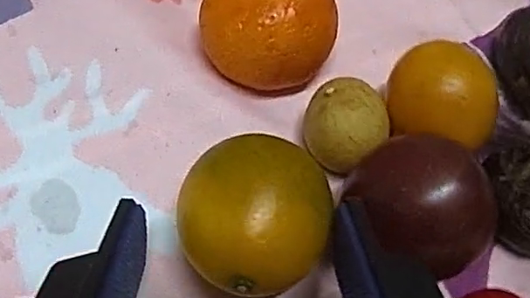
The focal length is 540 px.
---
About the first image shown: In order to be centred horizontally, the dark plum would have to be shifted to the left.
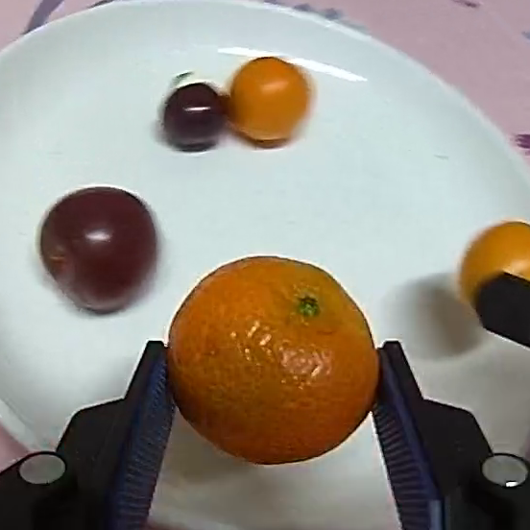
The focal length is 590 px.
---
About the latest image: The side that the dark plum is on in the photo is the left.
